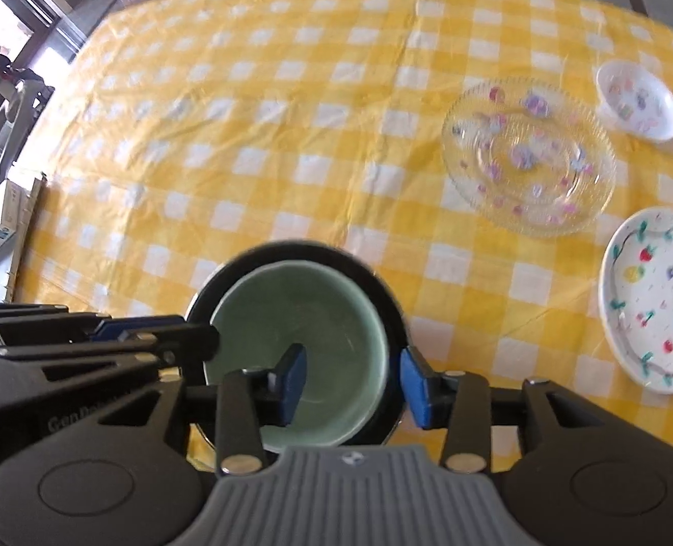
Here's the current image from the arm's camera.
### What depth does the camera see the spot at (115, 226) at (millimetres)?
362 mm

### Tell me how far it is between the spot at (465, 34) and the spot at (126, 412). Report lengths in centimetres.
41 cm

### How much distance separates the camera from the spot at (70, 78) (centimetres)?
50 cm

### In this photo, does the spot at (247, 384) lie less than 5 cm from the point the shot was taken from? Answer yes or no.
No

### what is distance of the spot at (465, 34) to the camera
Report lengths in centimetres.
32 cm

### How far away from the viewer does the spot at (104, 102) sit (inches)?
17 in

